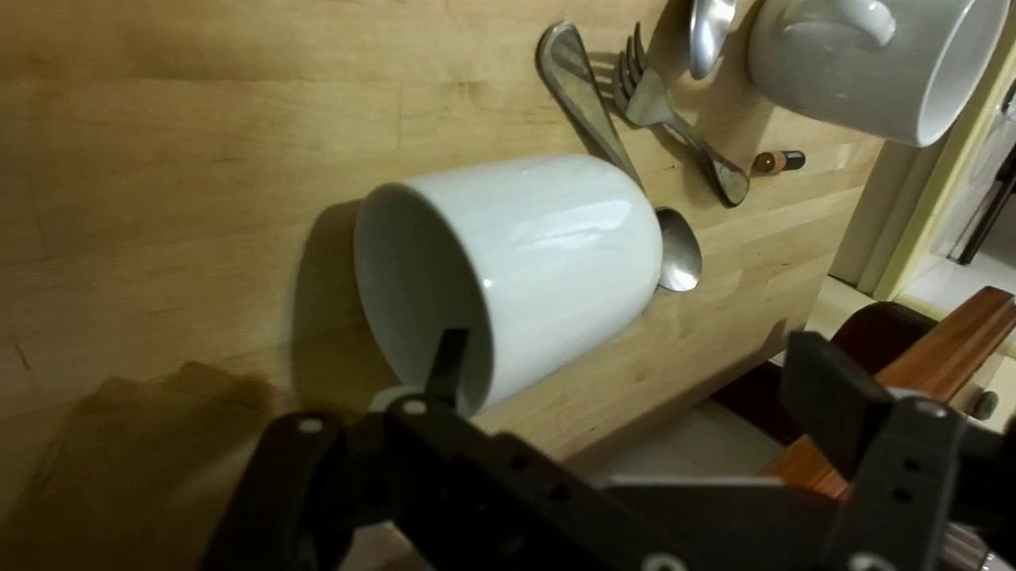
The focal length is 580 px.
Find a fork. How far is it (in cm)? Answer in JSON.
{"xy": [640, 97], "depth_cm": 27.9}
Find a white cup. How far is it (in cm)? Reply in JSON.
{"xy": [506, 248], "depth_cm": 17.0}
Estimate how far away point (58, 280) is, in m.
0.159
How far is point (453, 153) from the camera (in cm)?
22.6
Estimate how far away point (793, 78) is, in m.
0.304
